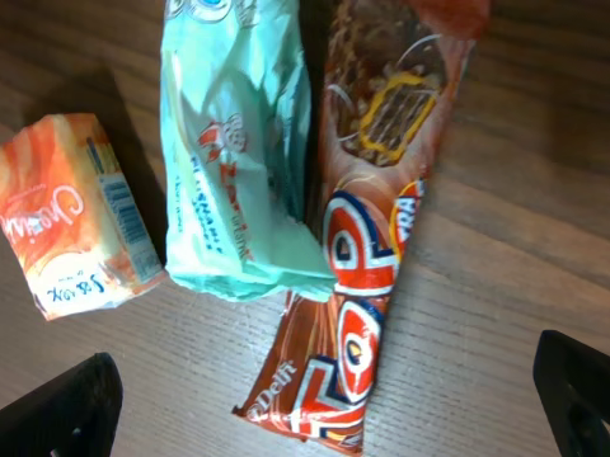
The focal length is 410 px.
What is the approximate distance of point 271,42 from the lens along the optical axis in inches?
4.55

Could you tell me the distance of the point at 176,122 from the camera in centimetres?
12.2

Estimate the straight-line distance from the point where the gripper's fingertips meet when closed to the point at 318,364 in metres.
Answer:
0.05

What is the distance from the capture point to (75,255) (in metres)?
0.16

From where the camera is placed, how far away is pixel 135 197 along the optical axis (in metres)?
0.18

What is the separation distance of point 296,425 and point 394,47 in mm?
126

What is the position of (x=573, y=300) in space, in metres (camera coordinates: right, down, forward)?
(0.095, 0.025, 0.142)

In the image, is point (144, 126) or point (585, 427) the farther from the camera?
point (144, 126)

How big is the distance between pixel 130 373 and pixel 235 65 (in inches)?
6.43

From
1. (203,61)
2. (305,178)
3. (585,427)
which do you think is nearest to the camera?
(585,427)

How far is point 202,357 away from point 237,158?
110 millimetres

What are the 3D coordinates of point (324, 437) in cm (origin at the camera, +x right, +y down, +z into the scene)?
(0.7, 7.2, 14.2)

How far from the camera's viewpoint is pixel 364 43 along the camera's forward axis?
120 mm

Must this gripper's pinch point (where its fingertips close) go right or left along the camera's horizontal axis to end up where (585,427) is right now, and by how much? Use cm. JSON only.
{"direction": "right", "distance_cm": 5.3}

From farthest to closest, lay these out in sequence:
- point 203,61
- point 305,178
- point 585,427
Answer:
point 305,178, point 203,61, point 585,427

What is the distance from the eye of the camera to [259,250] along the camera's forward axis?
12.4 centimetres

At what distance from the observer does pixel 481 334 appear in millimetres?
154

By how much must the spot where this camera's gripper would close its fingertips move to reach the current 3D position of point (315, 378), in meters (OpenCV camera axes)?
(0.002, 0.018, 0.047)

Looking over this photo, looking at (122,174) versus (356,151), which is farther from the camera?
(122,174)

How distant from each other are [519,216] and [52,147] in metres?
0.17

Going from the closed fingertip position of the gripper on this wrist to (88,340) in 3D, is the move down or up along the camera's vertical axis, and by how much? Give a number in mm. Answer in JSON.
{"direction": "down", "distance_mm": 22}

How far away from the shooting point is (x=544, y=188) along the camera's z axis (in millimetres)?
136

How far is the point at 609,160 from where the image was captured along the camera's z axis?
0.13m

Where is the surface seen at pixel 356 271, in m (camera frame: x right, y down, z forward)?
(0.016, 0.013, 0.126)

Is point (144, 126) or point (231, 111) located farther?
point (144, 126)

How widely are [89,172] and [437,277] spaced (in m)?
0.14

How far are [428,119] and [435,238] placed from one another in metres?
0.05
